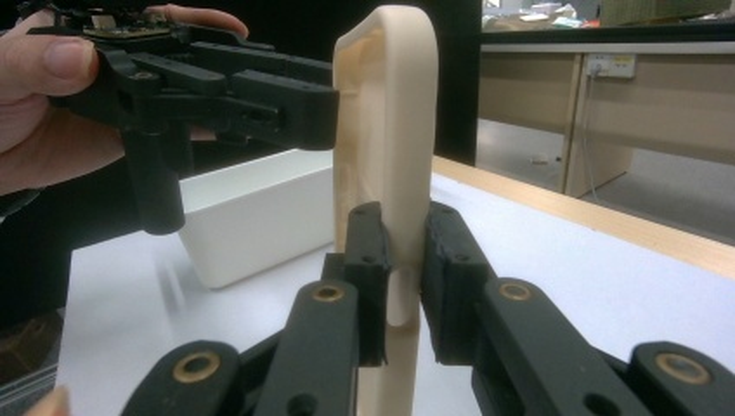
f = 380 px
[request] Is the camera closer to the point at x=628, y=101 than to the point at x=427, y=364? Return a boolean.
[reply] False
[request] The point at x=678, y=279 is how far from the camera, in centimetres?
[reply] Approximately 32.6 cm
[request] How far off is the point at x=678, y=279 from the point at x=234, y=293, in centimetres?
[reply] Approximately 40.8 cm
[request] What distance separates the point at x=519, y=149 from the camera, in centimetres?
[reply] Approximately 247.3 cm
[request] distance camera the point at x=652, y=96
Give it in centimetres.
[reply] Approximately 136.8 cm
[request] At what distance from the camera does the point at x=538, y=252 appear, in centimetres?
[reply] Approximately 38.5 cm
